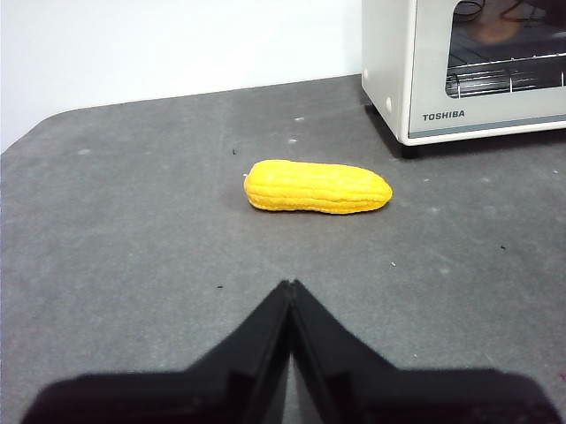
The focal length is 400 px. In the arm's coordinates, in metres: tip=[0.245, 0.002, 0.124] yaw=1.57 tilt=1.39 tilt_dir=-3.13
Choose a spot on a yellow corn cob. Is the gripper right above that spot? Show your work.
Yellow corn cob: pixel (276, 185)
Going straight down, the gripper lands: below the image
Offset right in the image: about -0.020 m
Offset up in the image: about 0.233 m
Image right, in the arm's axes = (cos(yaw), sin(yaw)) = (cos(1.57), sin(1.57)) = (0.001, 1.000)
Image up, in the arm's axes = (-sin(yaw), cos(yaw)) = (-1.000, 0.001)
Move = offset right * image right + offset up * image up = -0.020 * (0.001, 1.000) + 0.233 * (-1.000, 0.001) = (-0.233, -0.020) m
Goal = tip + move = (0.245, 0.002) + (-0.233, -0.020) = (0.012, -0.018) m
Length of the move = sqrt((-0.233)^2 + (-0.020)^2) = 0.234 m
Lined up (within 0.02 m)? 0.234 >= 0.02, so no
